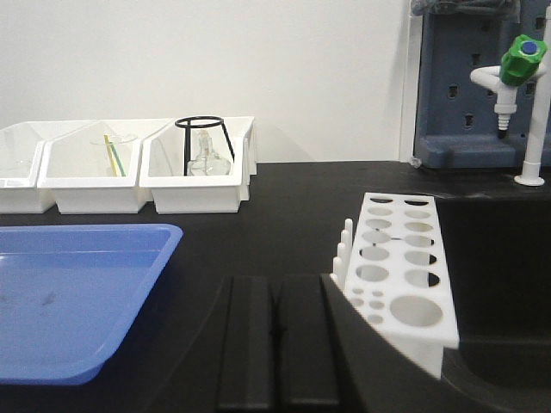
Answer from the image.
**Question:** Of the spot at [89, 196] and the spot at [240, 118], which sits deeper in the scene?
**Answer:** The spot at [240, 118] sits farther back.

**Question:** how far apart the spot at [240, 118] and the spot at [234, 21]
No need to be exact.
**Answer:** That's roughly 0.18 meters.

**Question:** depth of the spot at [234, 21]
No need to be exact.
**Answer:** Its depth is about 0.80 meters.

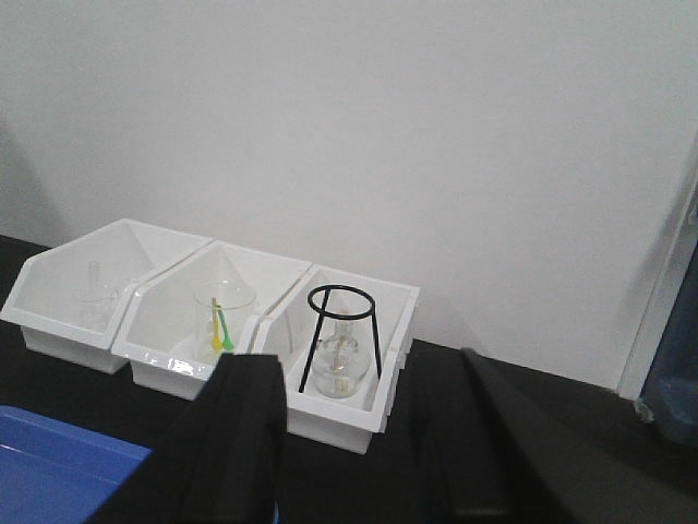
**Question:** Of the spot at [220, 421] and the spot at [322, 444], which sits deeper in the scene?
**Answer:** The spot at [322, 444] sits farther back.

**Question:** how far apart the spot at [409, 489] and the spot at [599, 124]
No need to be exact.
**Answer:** That's roughly 0.47 meters.

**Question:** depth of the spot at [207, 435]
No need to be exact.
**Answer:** Its depth is about 0.08 meters.

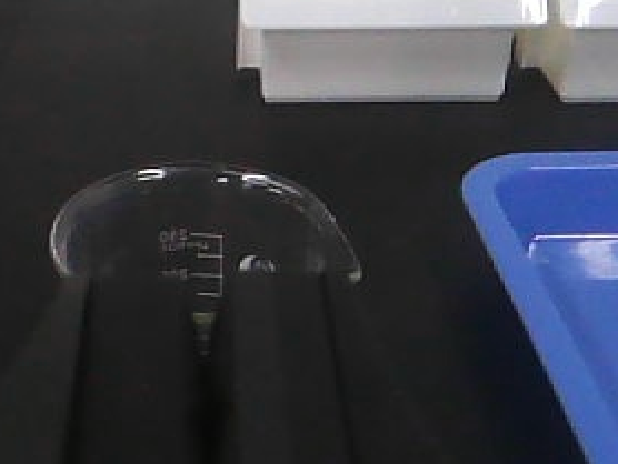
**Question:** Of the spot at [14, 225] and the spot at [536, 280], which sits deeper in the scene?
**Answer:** The spot at [14, 225] sits farther back.

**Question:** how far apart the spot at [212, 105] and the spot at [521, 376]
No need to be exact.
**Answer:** That's roughly 0.24 meters.

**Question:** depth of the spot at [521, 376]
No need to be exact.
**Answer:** Its depth is about 0.40 meters.

